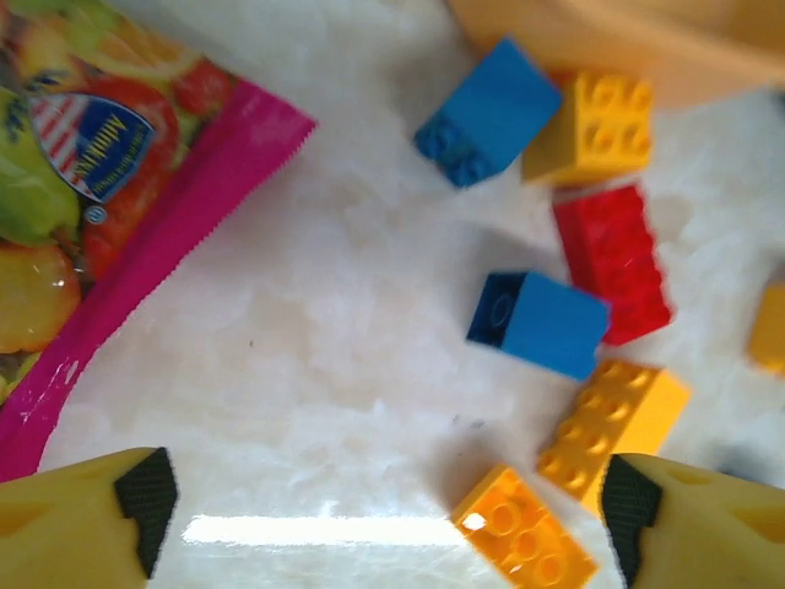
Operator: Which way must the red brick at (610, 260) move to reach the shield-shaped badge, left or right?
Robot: left
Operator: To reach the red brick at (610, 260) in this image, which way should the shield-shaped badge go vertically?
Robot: down
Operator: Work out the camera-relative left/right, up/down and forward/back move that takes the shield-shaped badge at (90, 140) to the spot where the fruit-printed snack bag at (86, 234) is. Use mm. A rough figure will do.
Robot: left by 4; down by 27; forward by 5
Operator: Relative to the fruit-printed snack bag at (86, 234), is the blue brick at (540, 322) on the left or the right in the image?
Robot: right
